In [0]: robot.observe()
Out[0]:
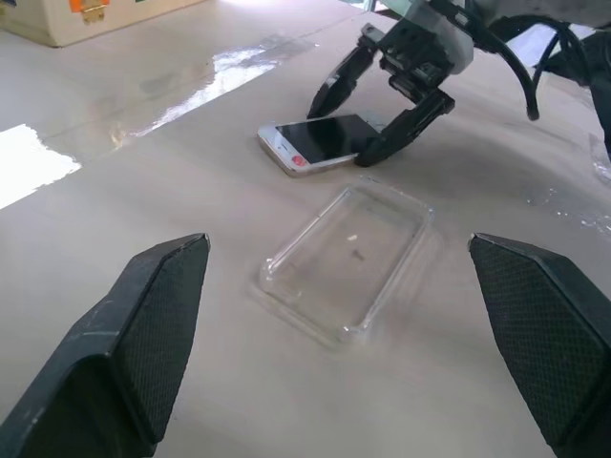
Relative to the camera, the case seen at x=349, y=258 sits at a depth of 0.205 m.
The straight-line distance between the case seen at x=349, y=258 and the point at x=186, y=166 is 0.117 m.
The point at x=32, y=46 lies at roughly 0.318 m from the camera.
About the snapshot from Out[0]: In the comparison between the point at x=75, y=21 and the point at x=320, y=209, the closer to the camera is the point at x=320, y=209.
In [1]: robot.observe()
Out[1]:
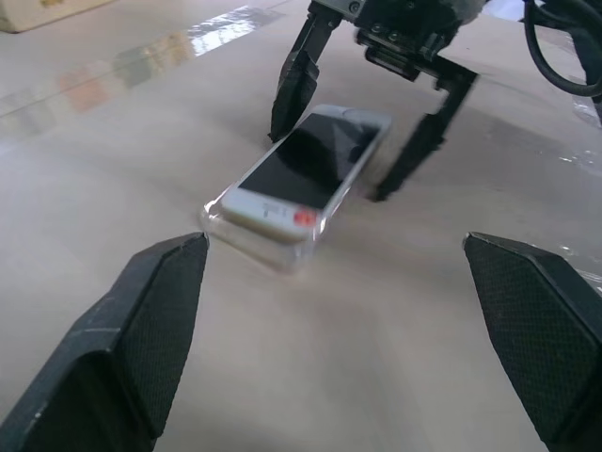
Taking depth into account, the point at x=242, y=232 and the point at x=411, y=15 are 0.139 m apart.
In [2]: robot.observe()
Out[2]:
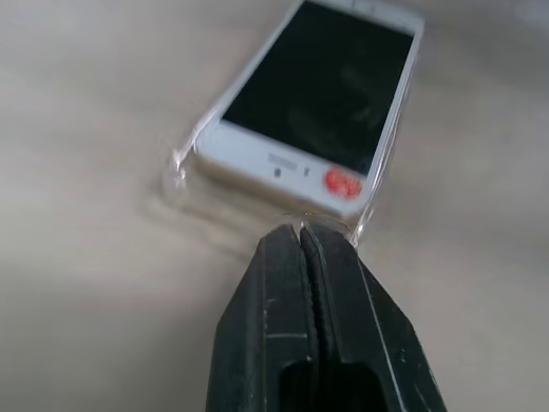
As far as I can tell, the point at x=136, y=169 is 0.118 m from the camera.
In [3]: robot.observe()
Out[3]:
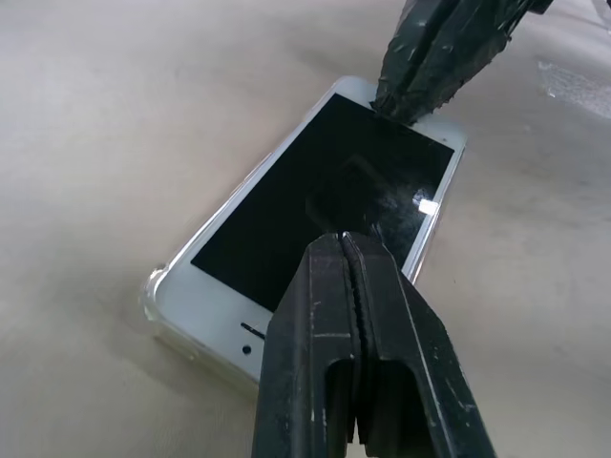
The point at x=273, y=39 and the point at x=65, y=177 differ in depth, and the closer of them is the point at x=65, y=177.
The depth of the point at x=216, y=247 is 0.104 m.
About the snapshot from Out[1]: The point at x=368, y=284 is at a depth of 0.165 m.
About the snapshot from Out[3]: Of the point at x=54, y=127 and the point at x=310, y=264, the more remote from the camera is the point at x=54, y=127.
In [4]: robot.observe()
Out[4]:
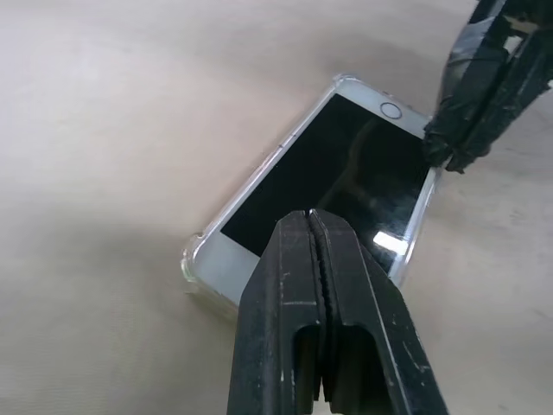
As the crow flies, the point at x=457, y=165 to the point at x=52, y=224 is 0.139 m.
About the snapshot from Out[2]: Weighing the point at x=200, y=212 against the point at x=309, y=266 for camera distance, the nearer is the point at x=309, y=266.
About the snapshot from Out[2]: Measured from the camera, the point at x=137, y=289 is 0.097 m away.
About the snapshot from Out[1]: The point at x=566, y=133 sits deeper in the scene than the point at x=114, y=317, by 0.230 m.
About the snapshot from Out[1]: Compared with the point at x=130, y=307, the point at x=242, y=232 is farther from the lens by 0.118 m.
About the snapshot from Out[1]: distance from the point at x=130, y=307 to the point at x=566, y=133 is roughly 0.341 m
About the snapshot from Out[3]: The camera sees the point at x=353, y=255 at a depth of 0.081 m.
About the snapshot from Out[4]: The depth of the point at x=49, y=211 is 0.101 m.
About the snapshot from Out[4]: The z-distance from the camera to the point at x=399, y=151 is 0.136 m.
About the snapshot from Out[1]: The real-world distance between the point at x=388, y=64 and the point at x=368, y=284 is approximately 0.127 m.
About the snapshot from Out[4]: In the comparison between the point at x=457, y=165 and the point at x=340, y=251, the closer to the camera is the point at x=340, y=251.
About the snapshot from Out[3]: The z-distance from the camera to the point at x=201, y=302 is 0.095 m.
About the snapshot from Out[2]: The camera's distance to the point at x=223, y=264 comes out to 0.106 m.
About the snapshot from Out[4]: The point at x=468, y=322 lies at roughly 0.108 m from the camera.
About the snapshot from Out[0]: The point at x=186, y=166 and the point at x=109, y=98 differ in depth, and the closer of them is the point at x=186, y=166.
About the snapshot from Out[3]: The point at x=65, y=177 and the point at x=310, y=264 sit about 0.085 m from each other.
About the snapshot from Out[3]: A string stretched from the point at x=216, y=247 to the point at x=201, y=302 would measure 0.016 m.
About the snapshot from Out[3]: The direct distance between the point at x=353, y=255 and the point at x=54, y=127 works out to 0.111 m.
